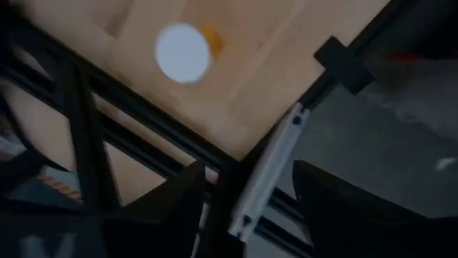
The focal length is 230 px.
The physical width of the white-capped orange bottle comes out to 4.7 cm.
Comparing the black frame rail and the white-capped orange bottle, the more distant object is the black frame rail.
